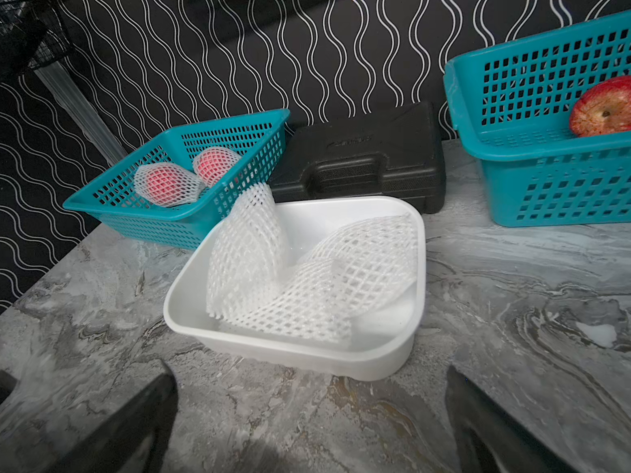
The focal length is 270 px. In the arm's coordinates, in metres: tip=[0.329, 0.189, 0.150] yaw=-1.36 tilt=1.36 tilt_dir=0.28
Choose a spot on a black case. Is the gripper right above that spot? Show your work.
Black case: at (375, 154)
Going straight down, the gripper lands: below the picture
Error right in the picture ≈ 0.059 m
Error up in the picture ≈ 0.289 m
Picture right, in the arm's axes = (cos(yaw), sin(yaw)) = (cos(-1.36), sin(-1.36)) = (0.209, -0.978)
Picture up, in the arm's axes = (-sin(yaw), cos(yaw)) = (0.978, 0.209)
Move = error right × picture right + error up × picture up = 0.059 × (0.209, -0.978) + 0.289 × (0.978, 0.209) = (0.295, 0.003) m
New position = tip + move = (0.329, 0.189) + (0.295, 0.003) = (0.624, 0.192) m
Distance to move = √(0.295² + 0.003²) = 0.295 m
Lined up (within 0.02 m)? 0.295 ≥ 0.02, so no
